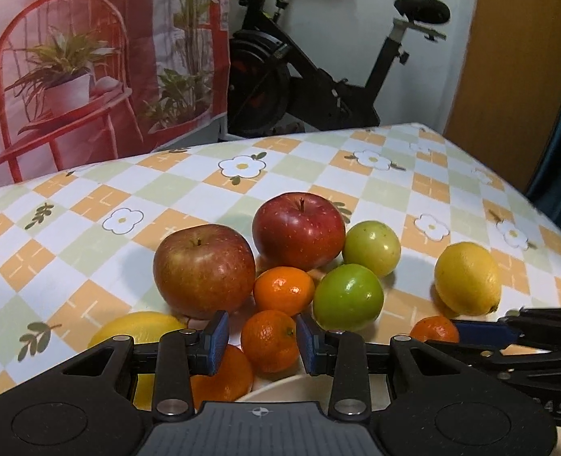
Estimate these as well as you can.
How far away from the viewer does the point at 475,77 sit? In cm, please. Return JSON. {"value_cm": 61.7}
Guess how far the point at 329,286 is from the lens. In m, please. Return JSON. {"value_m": 0.186}
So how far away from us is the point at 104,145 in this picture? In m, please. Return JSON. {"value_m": 0.757}
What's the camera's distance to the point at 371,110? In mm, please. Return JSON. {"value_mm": 1112}
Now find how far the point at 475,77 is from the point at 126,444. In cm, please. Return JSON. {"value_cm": 92.3}
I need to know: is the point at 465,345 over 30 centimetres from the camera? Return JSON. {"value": false}
